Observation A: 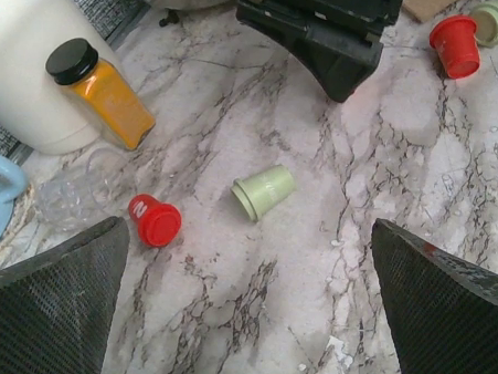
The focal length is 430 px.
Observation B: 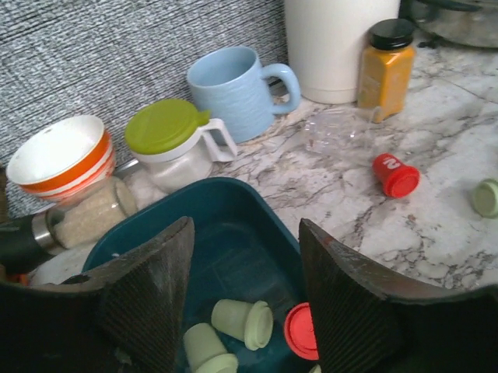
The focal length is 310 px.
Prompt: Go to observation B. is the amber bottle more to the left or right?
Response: right

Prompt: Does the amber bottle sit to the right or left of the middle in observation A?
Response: left

